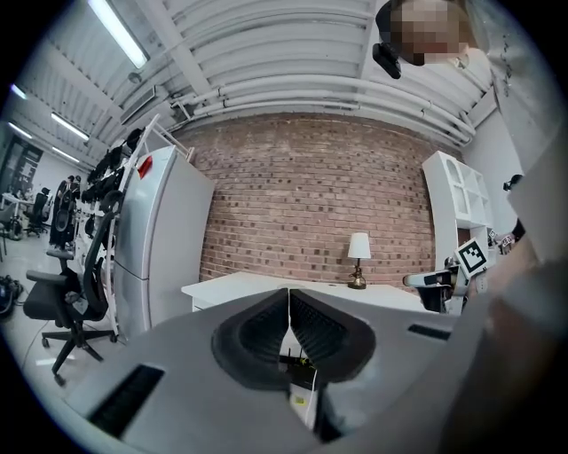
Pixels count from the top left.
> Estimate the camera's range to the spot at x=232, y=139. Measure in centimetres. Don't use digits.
One hundred thirty-two centimetres.
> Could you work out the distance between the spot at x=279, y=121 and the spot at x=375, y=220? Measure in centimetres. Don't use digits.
One hundred forty-five centimetres.
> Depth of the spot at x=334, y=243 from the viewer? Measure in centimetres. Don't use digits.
One hundred one centimetres.
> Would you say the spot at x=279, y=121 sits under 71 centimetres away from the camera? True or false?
False.
